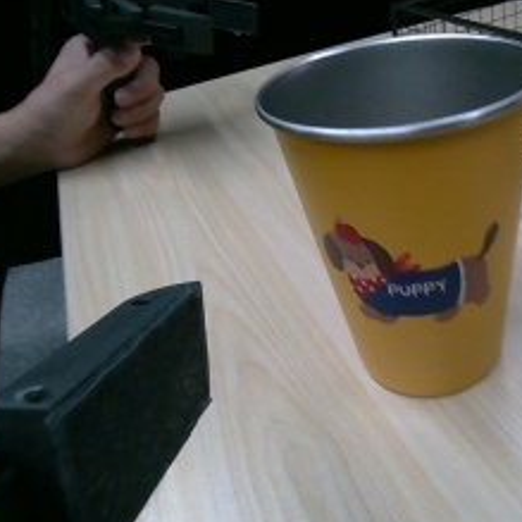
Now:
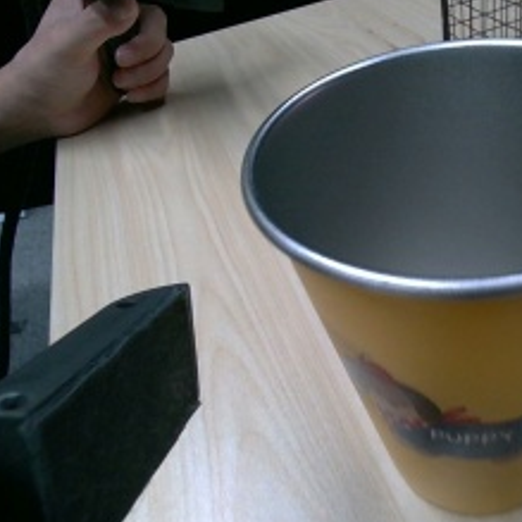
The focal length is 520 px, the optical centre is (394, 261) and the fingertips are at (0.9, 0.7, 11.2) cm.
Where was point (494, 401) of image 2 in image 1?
[429, 248]
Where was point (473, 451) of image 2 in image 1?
[420, 305]
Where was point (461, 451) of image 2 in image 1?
[412, 307]
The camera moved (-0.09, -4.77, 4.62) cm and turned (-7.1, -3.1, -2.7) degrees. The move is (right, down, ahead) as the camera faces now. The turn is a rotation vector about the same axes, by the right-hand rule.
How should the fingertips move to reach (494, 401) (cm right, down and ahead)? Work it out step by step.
Same point in image 1: (429, 248)
Lens distortion: small
With the camera's turn undone = (429, 248) rotated by (7.1, 3.1, 2.7) degrees = (460, 185)
Parallax in y = 185 - 401 = -216 px
Pixels from centre = 185 - 261 = -76 px
Depth = (focal length * move down - pixels from centre * move ahead) / parallax = (520 * (-4.77) - (-76) * 4.62) / (-216) = (-2480.4 - (-351.12)) / (-216) = -2129.28 / (-216) = 9.9 cm
Right of the camera = (x - centre x) * depth / focal length = (494 - 394) * 9.9 / 520 = 1.9 cm
Down from the camera = (y - centre y) * depth / focal length = (401 - 261) * 9.9 / 520 = 2.7 cm
Offset = (right, down, depth) - fingertips = (1.9, 2.7, 9.9) - (0.9, 0.7, 11.2) = (1.0, 2.0, -1.3) cm
Between the fingers? maybe
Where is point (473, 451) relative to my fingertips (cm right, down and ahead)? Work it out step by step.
Same point in image 1: (420, 305)
Lens distortion: small
With the camera's turn undone = (420, 305) rotated by (7.1, 3.1, 2.7) degrees = (448, 242)
Parallax in y = 242 - 451 = -209 px
Pixels from centre = 242 - 261 = -19 px
Depth = (focal length * move down - pixels from centre * move ahead) / parallax = (520 * (-4.77) - (-19) * 4.62) / (-209) = (-2480.4 - (-87.78)) / (-209) = -2392.62 / (-209) = 11.4 cm
Right of the camera = (x - centre x) * depth / focal length = (473 - 394) * 11.4 / 520 = 1.7 cm
Down from the camera = (y - centre y) * depth / focal length = (451 - 261) * 11.4 / 520 = 4.2 cm
Offset = (right, down, depth) - fingertips = (1.7, 4.2, 11.4) - (0.9, 0.7, 11.2) = (0.8, 3.5, 0.2) cm
Between the fingers? no
